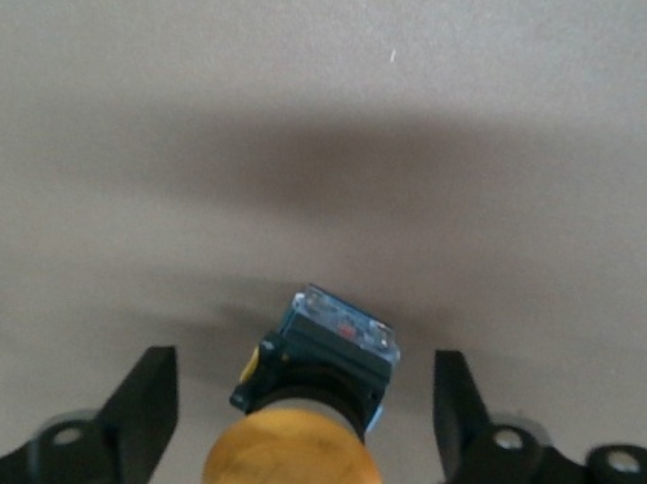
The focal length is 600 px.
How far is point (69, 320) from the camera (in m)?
0.20
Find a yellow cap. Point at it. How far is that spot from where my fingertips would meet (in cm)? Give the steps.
Where the fingertips would meet: pixel (309, 377), depth ≈ 16.4 cm
Yellow cap: pixel (285, 466), depth ≈ 11.6 cm
Forward = object depth − fingertip depth = 11.6 − 16.4 = -4.8 cm
Right of the fingertips ≈ -0.2 cm
Down from the fingertips ≈ 0.0 cm
Straight-line distance = √(forward² + right² + down²) = √((-4.8)² + (-0.2)² + 0.0²) = 4.8 cm
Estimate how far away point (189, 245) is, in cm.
19.5
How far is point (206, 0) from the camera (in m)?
0.18
